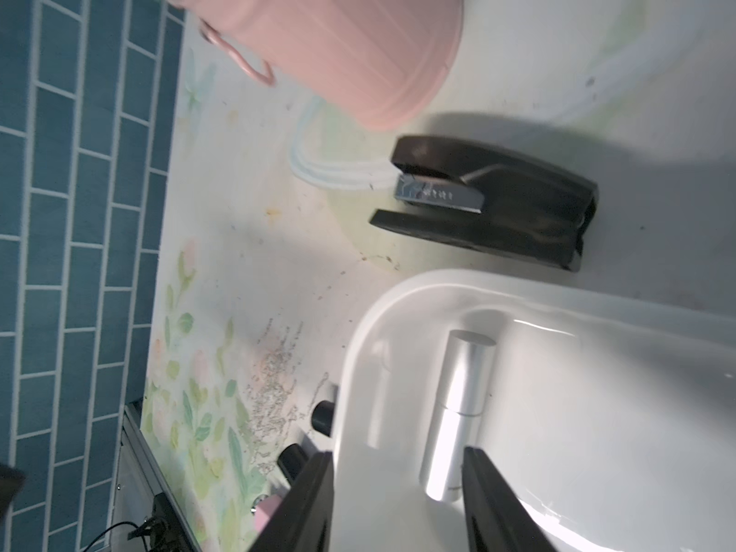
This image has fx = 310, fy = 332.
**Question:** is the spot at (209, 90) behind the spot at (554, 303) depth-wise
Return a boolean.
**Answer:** true

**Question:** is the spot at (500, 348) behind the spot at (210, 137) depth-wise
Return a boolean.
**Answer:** false

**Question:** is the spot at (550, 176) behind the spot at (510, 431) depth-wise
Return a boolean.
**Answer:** false

